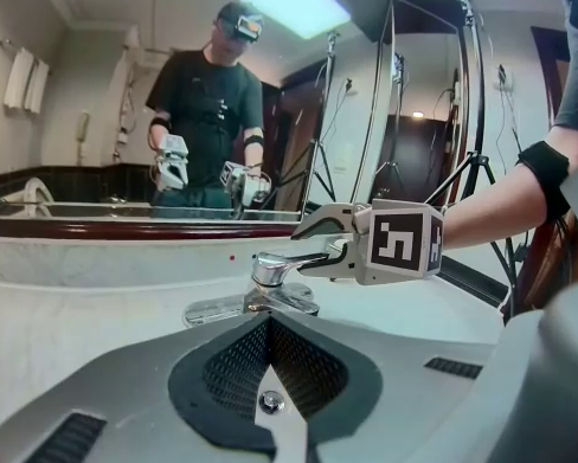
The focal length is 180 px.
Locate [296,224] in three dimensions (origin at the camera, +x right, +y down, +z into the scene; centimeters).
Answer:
(1.9, -1.8, 44.5)

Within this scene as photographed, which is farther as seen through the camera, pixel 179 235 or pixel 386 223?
pixel 179 235

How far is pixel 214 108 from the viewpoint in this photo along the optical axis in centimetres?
67.6

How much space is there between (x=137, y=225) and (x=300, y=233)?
266 millimetres

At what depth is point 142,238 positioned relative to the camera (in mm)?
234

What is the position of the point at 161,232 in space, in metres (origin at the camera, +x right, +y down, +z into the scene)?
(-0.209, 0.004, 0.251)

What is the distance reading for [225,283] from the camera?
0.356 m

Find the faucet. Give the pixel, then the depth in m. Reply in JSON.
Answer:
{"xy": [271, 274], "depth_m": 0.280}

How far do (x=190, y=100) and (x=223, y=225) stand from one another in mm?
710

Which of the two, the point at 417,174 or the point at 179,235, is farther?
the point at 417,174

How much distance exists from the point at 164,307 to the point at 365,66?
4.846ft

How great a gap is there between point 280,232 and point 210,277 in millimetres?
182

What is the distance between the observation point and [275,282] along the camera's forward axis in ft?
0.937

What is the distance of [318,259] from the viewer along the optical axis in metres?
0.268

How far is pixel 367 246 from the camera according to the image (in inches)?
7.86

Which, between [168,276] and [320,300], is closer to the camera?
[168,276]

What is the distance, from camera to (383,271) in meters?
0.170

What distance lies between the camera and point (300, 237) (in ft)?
0.956
